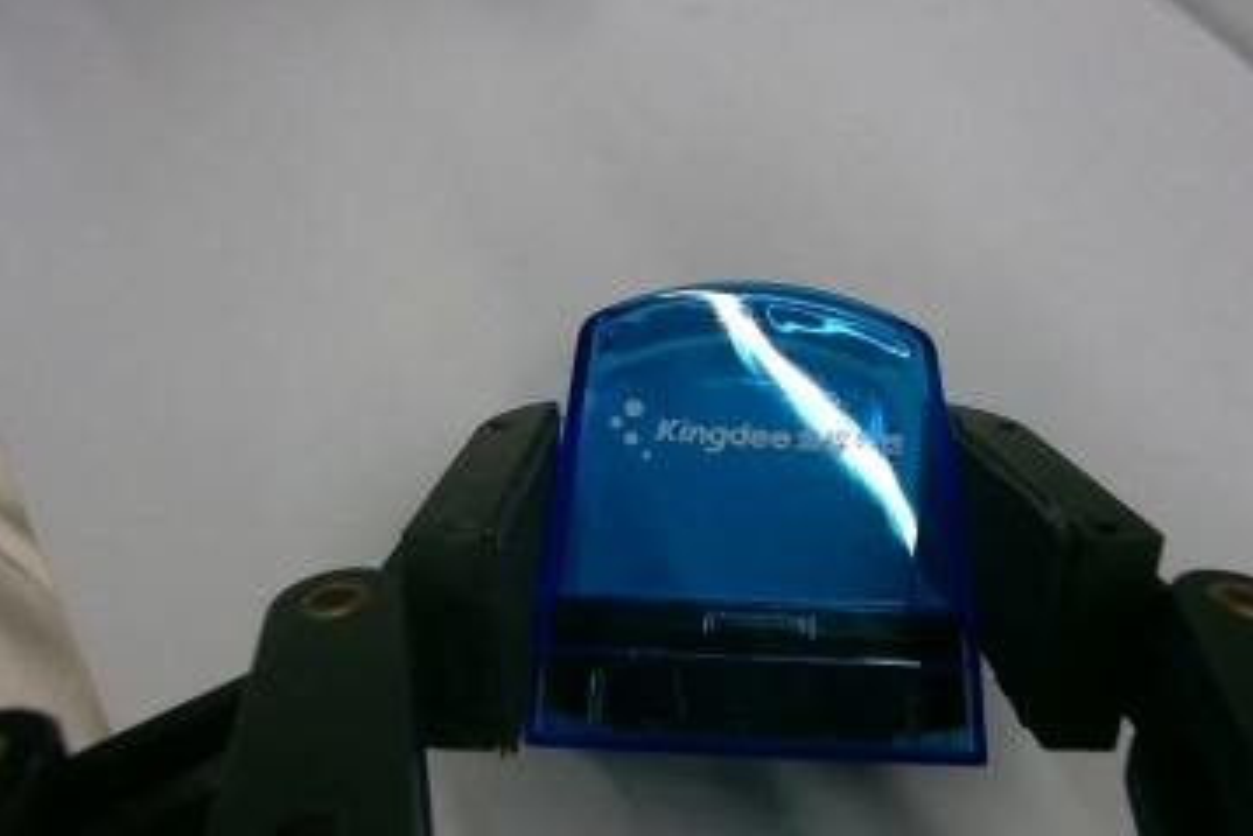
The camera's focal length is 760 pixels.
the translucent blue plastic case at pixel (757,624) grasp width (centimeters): 4.3
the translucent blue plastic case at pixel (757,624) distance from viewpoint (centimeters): 7.6
